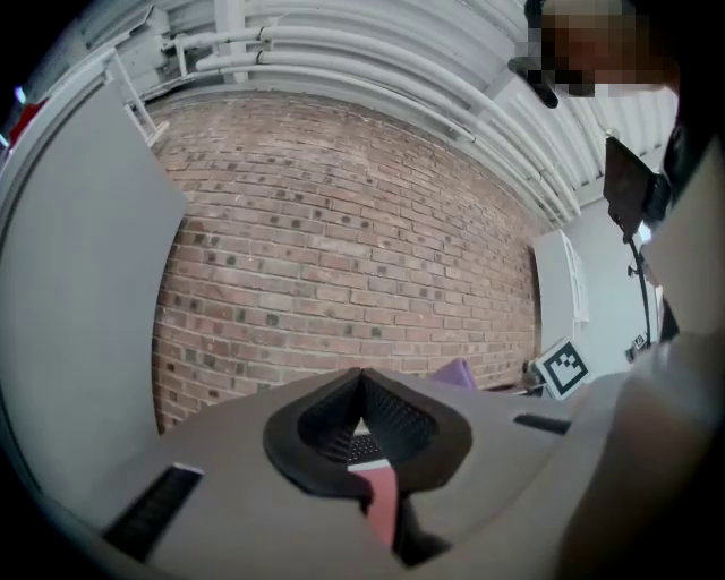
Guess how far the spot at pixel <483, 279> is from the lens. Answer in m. Approx. 0.83 m.
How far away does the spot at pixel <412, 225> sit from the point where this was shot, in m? Approx. 0.74 m.
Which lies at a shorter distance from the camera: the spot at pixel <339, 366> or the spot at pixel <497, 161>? The spot at pixel <339, 366>.
